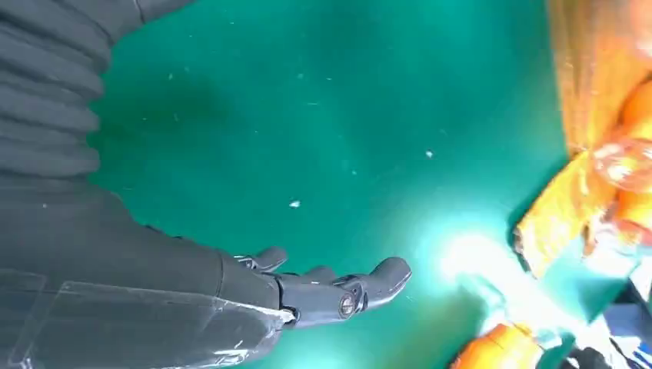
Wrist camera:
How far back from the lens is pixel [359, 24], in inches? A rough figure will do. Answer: Its depth is about 7 inches.
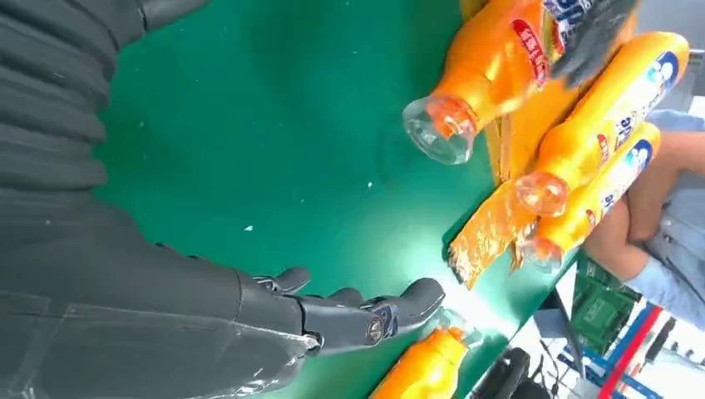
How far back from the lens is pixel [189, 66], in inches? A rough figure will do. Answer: Its depth is about 8 inches.
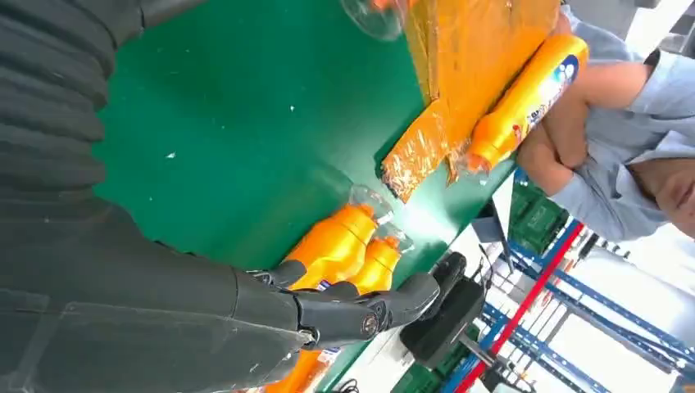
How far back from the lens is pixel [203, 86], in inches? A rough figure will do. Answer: Its depth is about 10 inches.
